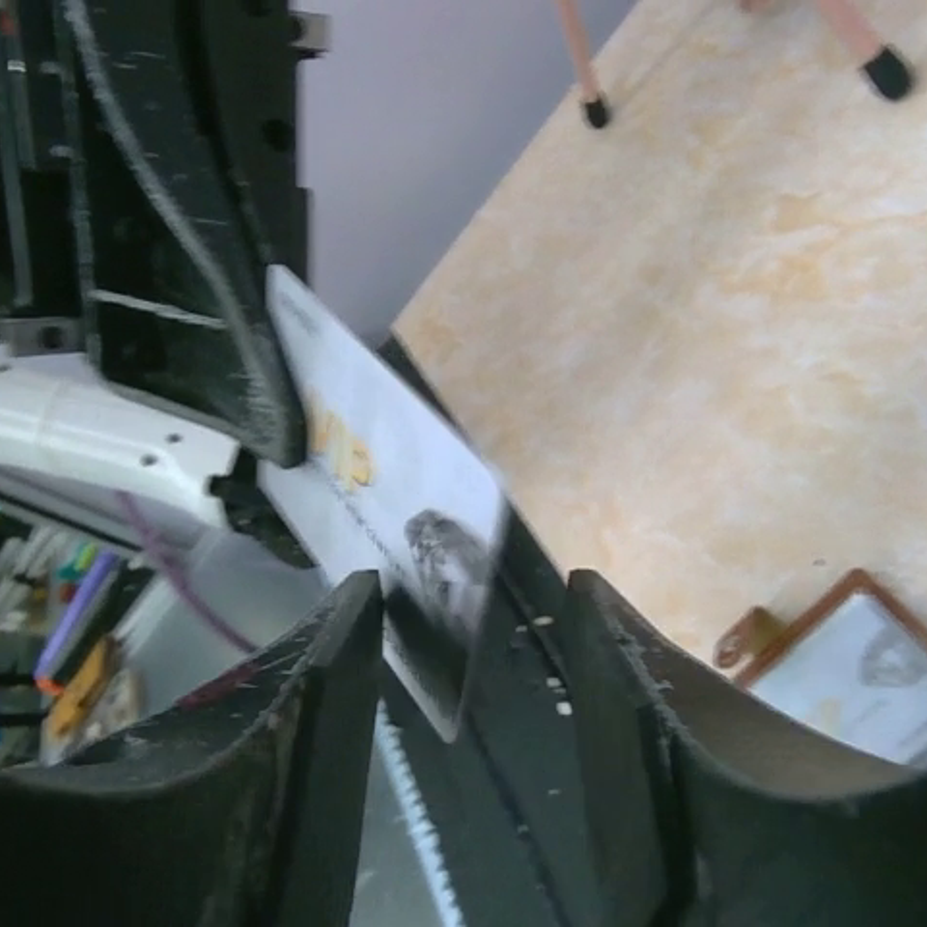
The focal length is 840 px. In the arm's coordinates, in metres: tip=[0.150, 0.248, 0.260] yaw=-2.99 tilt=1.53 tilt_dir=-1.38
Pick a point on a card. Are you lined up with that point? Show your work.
Card: pixel (391, 503)
Where the gripper would land, going straight down: (474, 584)
Error right in the image ≈ 0.001 m
Error up in the image ≈ 0.006 m
Image right, in the arm's axes = (cos(yaw), sin(yaw)) = (cos(-2.99), sin(-2.99)) = (-0.989, -0.151)
Image up, in the arm's axes = (-sin(yaw), cos(yaw)) = (0.151, -0.989)
Move = error right · image right + error up · image up = 0.001 · (-0.989, -0.151) + 0.006 · (0.151, -0.989) = (0.000, -0.006) m
New position = tip + move = (0.150, 0.248) + (0.000, -0.006) = (0.150, 0.242) m
Distance to move = √(0.000² + (-0.006)²) = 0.006 m
Lined up (within 0.02 m)? 0.006 < 0.02, so yes
